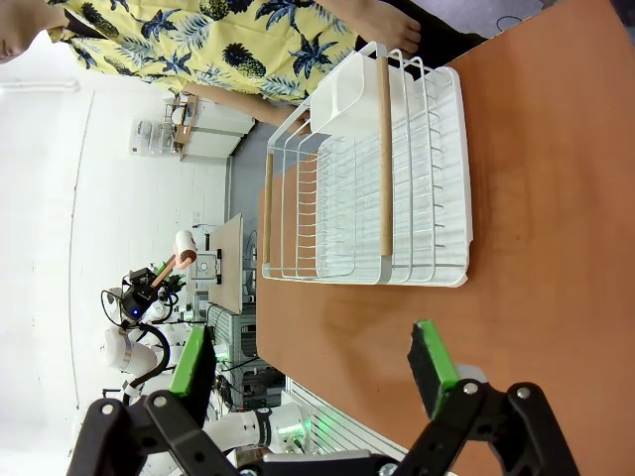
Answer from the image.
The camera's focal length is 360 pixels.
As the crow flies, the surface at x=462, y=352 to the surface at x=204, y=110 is 10.2 feet.
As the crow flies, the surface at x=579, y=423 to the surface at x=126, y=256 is 11.8 feet.
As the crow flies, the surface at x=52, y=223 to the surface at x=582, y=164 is 12.3 feet.
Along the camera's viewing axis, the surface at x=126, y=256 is 10.4 feet out.
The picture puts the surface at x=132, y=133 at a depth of 10.5 feet.
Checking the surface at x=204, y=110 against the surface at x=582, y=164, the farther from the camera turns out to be the surface at x=204, y=110.
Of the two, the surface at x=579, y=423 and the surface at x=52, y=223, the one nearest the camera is the surface at x=579, y=423.
